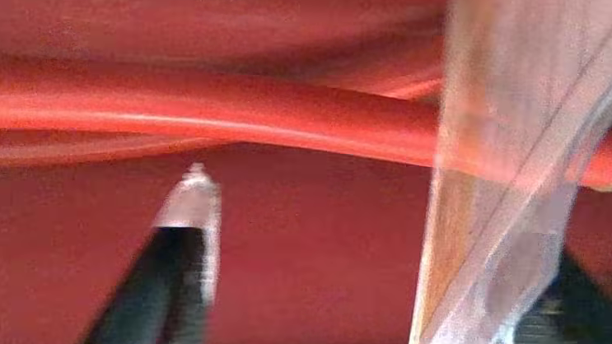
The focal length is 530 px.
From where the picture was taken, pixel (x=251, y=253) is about 26.2 cm away.
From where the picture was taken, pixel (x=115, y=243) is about 24.9 cm away.
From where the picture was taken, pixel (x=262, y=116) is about 18.9 cm away.
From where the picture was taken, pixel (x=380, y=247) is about 27.8 cm away.
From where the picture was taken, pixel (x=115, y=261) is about 24.5 cm away.
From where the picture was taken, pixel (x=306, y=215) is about 27.7 cm away.
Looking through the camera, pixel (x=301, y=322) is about 25.2 cm away.
